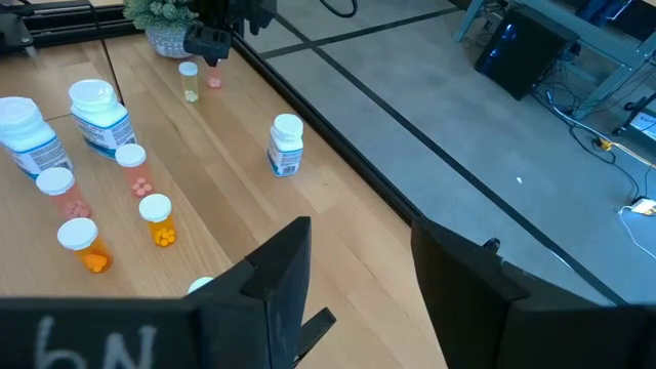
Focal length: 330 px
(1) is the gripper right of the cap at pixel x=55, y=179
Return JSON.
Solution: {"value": true}
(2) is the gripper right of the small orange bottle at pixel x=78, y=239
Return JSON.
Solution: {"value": true}
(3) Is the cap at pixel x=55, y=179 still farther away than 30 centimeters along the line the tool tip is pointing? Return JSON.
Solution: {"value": false}
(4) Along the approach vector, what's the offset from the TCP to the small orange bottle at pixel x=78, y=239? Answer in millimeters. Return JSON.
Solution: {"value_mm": 137}
